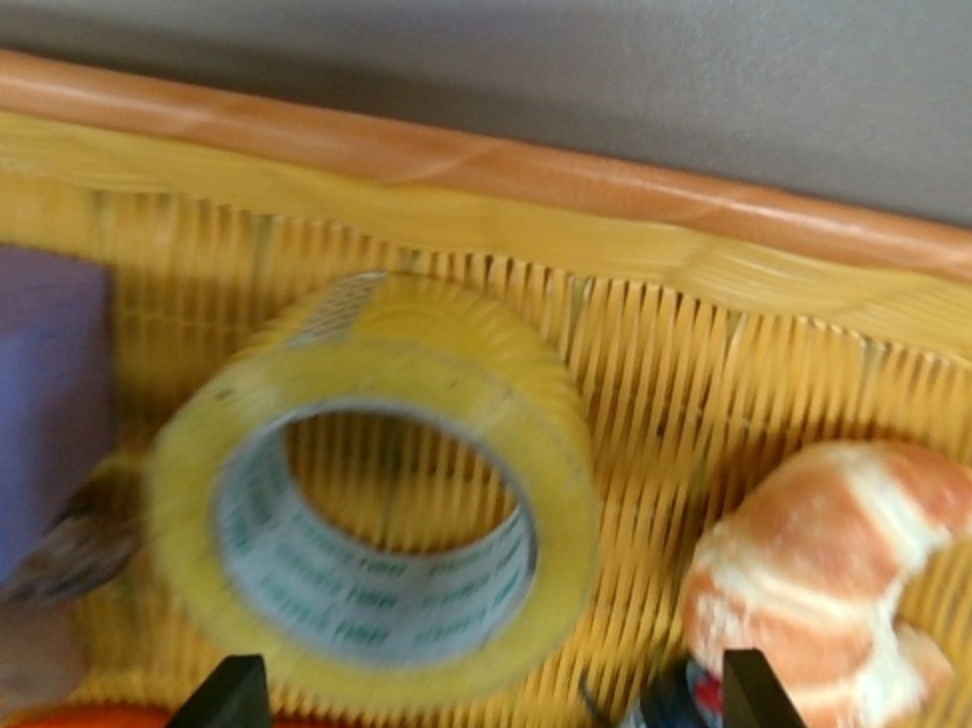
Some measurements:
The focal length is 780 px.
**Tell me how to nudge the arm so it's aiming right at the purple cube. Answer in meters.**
0.108 left; 0.060 up

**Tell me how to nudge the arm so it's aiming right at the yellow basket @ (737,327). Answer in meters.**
0.063 right; 0.068 up

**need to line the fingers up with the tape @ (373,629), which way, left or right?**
left

